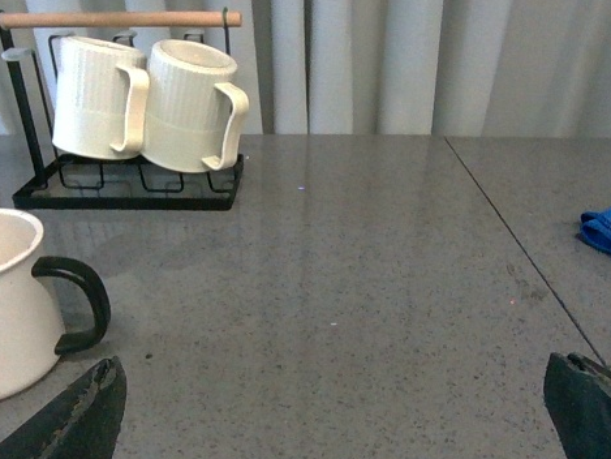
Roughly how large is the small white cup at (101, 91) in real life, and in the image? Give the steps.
Real size ~ 9.5 cm
Edges: (96, 157), (105, 42)
Apparent size = sqrt((105 - 96)**2 + (157 - 42)**2) = 115 px
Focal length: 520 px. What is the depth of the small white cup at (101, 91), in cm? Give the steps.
Distance from the camera = focal length * real size / apparent size = 520 * 9.5 / 115 = 43.0 cm
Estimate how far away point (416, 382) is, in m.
0.302
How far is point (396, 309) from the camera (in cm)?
36.3
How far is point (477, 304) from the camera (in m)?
0.367
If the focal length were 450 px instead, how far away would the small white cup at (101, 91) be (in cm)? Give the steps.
Distance from the camera = focal length * real size / apparent size = 450 * 9.5 / 115 = 37.2 cm
